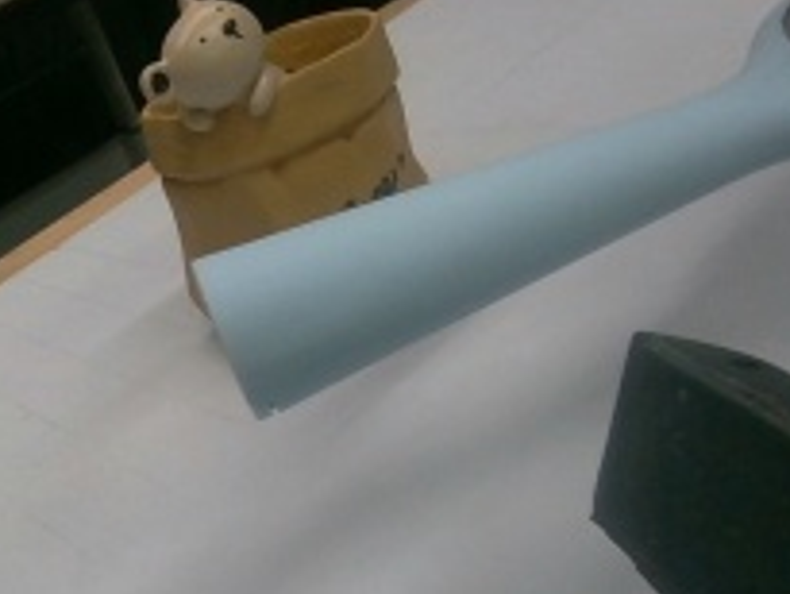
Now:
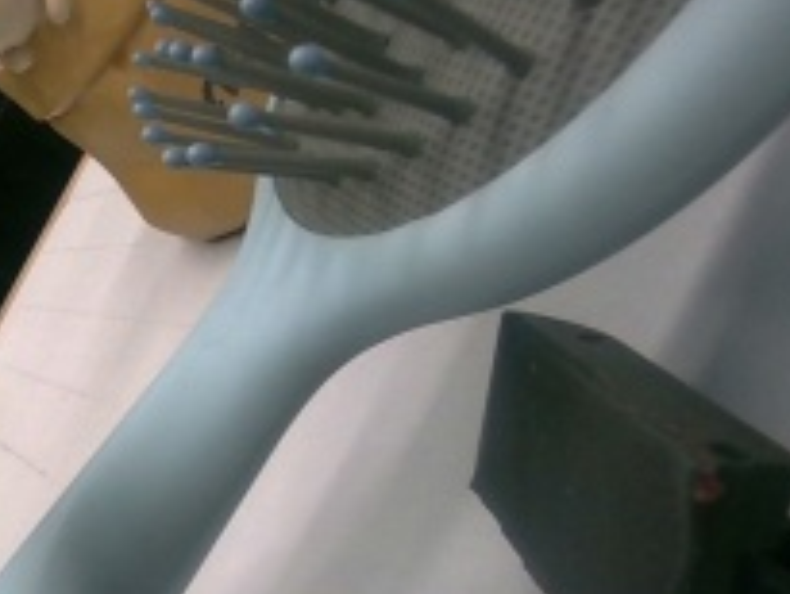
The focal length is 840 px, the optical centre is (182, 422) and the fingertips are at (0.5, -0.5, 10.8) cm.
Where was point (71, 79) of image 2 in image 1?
[229, 160]
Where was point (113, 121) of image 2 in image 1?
[239, 211]
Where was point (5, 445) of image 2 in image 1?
out of view
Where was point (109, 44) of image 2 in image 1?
[278, 152]
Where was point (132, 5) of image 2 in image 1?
[316, 133]
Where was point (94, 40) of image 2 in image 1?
[269, 142]
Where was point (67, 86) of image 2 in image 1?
[220, 163]
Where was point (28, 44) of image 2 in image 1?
[216, 114]
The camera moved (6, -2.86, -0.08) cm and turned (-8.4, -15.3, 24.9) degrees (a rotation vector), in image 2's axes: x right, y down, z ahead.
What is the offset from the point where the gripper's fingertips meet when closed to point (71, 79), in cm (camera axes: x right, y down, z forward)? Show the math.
In image 1: (229, 160)
Lens distortion: small
Corrected for the turn = (229, 160) rotated by (8.4, 15.3, -24.9) degrees = (308, -37)
Shift in x = 308 - 71 = 237 px
Pixels from centre = 308 - 182 = 126 px
Depth = (focal length · move right - pixels from centre · move ahead) / shift = (840 · 6 - 126 · (-0.08)) / 237 = (5040 - (-10.08)) / 237 = 5050.08 / 237 = 21.3 cm
Right of the camera = (x - centre x) · depth / focal length = (71 - 182) · 21.3 / 840 = -2.8 cm
Down from the camera = (y - centre y) · depth / focal length = (79 - 422) · 21.3 / 840 = -8.7 cm
From the fingertips = (right, down, depth) - fingertips = (-2.8, -8.7, 21.3) - (0.5, -0.5, 10.8) = (-3.3, -8.2, 10.5) cm
Is that point where the fingertips would close? no
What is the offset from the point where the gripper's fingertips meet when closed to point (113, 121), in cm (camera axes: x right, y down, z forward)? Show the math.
In image 1: (239, 211)
Lens distortion: small
Corrected for the turn = (239, 211) rotated by (8.4, 15.3, -24.9) degrees = (342, 10)
Shift in x = 342 - 113 = 229 px
Pixels from centre = 342 - 182 = 160 px
Depth = (focal length · move right - pixels from centre · move ahead) / shift = (840 · 6 - 160 · (-0.08)) / 229 = (5040 - (-12.8)) / 229 = 5052.8 / 229 = 22.1 cm
Right of the camera = (x - centre x) · depth / focal length = (113 - 182) · 22.1 / 840 = -1.8 cm
Down from the camera = (y - centre y) · depth / focal length = (121 - 422) · 22.1 / 840 = -7.9 cm
From the fingertips = (right, down, depth) - fingertips = (-1.8, -7.9, 22.1) - (0.5, -0.5, 10.8) = (-2.3, -7.4, 11.3) cm
Is that point where the fingertips would close? no
